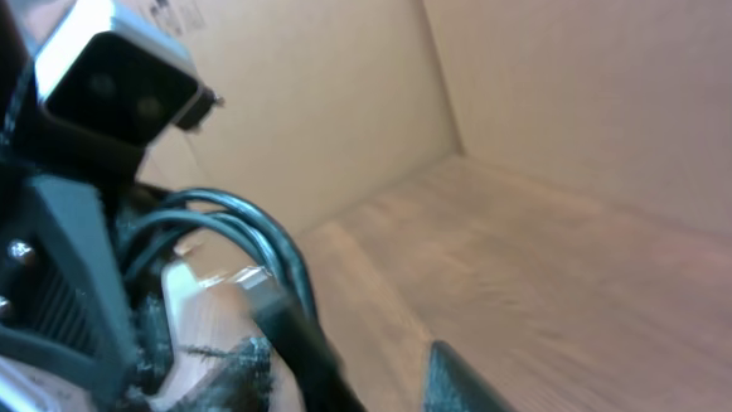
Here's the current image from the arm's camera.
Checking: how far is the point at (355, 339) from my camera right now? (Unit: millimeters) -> 629 millimeters
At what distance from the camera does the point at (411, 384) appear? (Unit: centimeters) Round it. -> 52 centimeters
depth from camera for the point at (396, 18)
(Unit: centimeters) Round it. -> 99 centimeters
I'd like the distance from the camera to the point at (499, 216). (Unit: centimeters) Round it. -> 78 centimeters
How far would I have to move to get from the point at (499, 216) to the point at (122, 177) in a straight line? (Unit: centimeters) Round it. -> 70 centimeters
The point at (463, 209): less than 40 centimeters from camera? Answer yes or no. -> no
